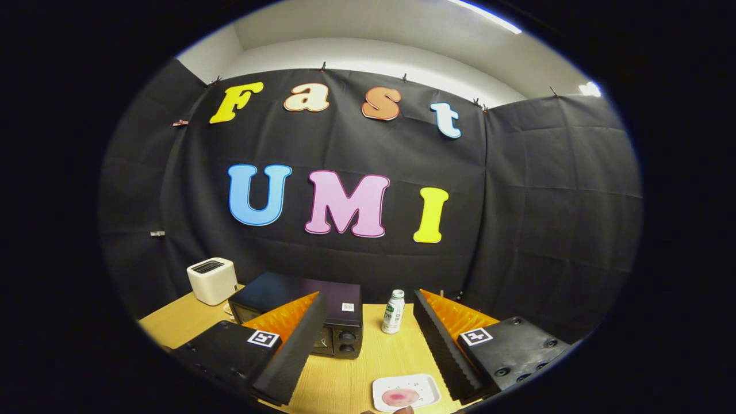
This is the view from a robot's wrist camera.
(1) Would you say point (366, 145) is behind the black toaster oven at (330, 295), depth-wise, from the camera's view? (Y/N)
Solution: Y
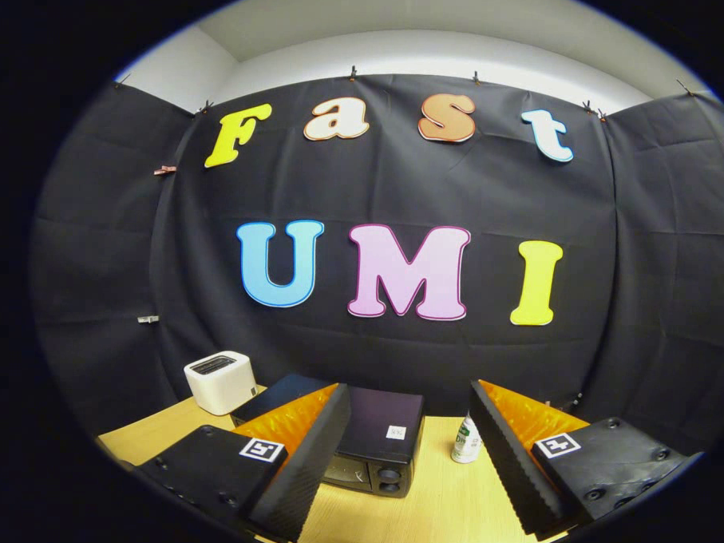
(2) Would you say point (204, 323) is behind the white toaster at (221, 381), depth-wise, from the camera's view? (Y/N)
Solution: Y
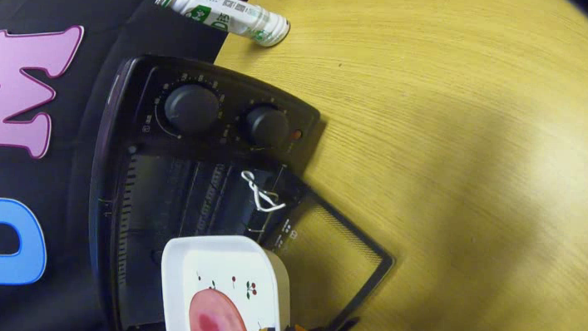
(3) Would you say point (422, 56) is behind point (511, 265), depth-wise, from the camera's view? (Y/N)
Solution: Y
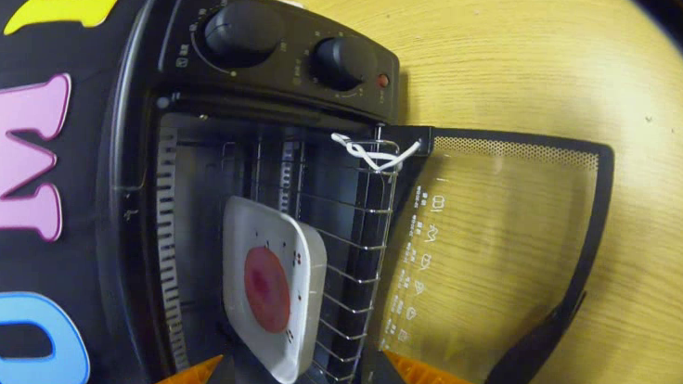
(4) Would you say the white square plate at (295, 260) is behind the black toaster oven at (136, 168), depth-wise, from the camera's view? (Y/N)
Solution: Y
